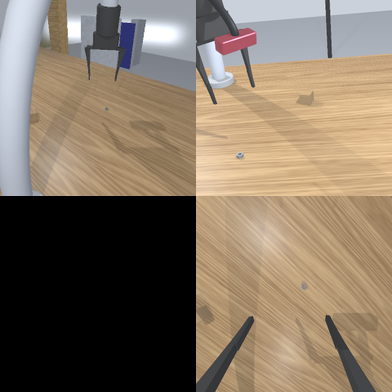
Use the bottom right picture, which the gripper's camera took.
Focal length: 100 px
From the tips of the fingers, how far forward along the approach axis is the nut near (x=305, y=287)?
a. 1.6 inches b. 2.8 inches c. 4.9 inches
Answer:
c
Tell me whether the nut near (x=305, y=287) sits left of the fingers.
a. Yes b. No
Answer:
b
